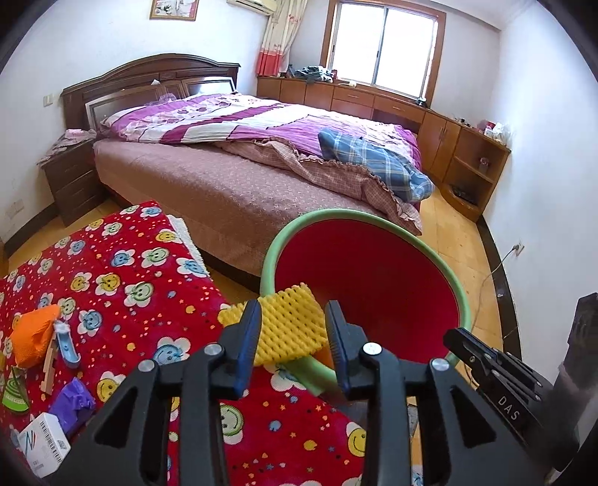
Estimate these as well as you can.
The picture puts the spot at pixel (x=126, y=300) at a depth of 19.3 centimetres.
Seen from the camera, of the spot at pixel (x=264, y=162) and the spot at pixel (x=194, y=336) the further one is the spot at pixel (x=264, y=162).
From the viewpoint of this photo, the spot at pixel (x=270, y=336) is 16.7 centimetres away.
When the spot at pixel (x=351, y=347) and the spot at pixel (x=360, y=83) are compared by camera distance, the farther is the spot at pixel (x=360, y=83).
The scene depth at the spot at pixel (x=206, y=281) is 23.6 centimetres.
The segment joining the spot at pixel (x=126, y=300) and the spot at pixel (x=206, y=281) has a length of 9.8 centimetres.
